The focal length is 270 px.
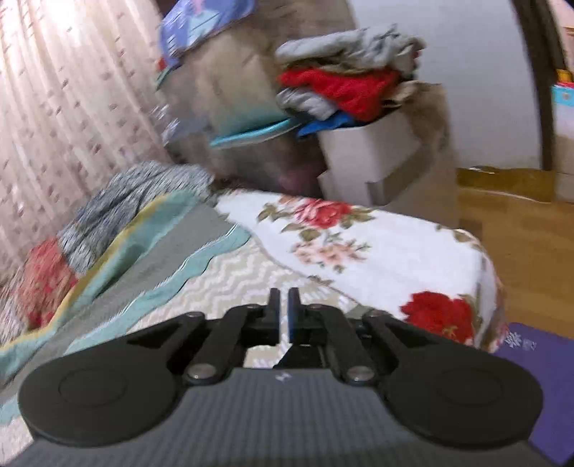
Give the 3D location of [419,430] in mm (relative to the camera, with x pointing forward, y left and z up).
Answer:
(35, -26, -37)

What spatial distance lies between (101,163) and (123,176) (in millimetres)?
419

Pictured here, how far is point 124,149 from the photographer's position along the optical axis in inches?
45.53

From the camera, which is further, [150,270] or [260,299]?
[150,270]

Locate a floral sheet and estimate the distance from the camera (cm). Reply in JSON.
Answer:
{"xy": [359, 244], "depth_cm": 33.6}

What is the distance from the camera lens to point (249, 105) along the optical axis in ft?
1.798

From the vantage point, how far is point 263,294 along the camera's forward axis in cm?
32.2

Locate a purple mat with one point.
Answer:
[531,356]

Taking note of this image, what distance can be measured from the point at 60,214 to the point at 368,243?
142.9 centimetres

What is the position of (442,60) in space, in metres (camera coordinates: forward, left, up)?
(0.865, -0.732, 0.783)

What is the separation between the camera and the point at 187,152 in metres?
1.101

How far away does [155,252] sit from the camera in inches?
23.95

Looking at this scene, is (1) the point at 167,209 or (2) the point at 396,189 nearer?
(2) the point at 396,189

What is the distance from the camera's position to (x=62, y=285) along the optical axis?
564mm

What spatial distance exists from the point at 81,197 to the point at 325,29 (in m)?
1.304

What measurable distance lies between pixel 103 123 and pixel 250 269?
4.096 feet

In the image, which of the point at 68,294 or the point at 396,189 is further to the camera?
the point at 68,294

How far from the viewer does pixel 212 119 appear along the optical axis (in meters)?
0.682

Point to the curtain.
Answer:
[54,108]

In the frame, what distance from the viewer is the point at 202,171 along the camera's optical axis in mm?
777
